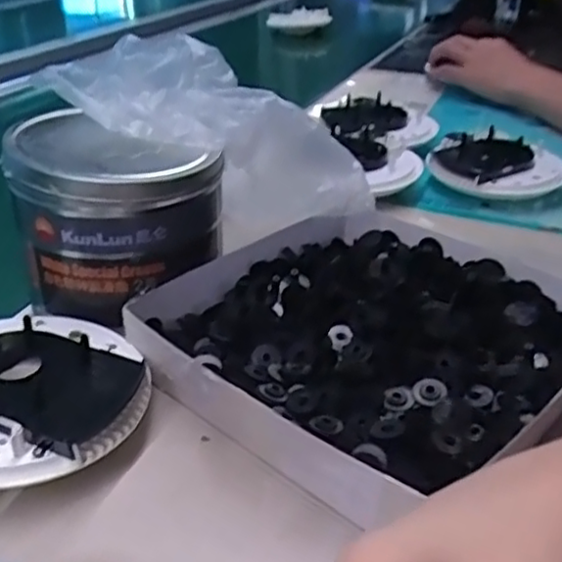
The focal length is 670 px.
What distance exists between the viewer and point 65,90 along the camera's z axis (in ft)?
1.370

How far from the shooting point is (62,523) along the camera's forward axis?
292 mm

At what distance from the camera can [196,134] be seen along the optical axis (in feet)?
1.357

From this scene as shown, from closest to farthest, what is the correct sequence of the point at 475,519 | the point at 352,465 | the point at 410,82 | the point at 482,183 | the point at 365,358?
the point at 475,519
the point at 352,465
the point at 365,358
the point at 482,183
the point at 410,82

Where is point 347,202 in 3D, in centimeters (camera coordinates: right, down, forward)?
(4.6, -5.5, 46.8)

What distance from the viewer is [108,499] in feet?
1.001

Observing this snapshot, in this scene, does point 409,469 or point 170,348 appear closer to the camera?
point 409,469

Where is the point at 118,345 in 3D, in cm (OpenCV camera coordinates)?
(-9.0, 3.6, 37.2)

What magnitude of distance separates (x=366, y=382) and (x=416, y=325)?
49mm

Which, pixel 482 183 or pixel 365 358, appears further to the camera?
pixel 482 183

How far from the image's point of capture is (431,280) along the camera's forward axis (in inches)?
16.80

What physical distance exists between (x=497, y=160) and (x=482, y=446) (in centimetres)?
40.4

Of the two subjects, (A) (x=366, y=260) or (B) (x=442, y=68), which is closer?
(A) (x=366, y=260)

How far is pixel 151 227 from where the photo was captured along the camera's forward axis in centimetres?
38.2

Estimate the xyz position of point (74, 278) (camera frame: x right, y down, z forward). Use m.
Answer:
(-0.120, -0.001, 0.389)

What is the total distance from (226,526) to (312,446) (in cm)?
5.2

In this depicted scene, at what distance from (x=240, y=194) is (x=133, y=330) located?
0.160 meters

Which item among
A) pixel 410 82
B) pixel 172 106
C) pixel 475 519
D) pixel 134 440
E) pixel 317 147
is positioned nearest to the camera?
pixel 475 519

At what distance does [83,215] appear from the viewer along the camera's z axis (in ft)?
1.225

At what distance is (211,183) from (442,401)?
0.186 m

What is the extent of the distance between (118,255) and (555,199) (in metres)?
0.415

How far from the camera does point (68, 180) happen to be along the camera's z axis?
1.172 ft

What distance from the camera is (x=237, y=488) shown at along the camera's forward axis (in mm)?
312
